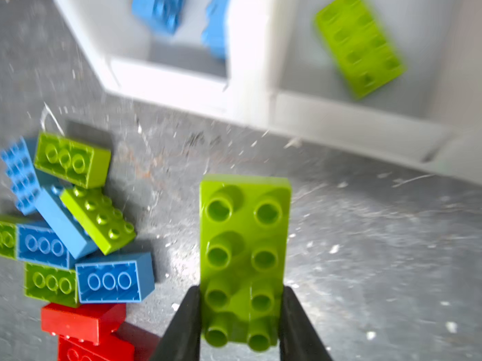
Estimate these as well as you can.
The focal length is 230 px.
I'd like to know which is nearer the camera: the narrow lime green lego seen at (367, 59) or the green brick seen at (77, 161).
narrow lime green lego
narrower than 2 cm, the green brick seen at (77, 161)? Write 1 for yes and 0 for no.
0
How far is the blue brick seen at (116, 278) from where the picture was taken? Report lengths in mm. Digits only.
197
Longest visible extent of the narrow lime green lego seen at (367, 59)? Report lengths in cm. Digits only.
6.2
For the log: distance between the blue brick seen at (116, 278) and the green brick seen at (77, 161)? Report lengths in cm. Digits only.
10.3
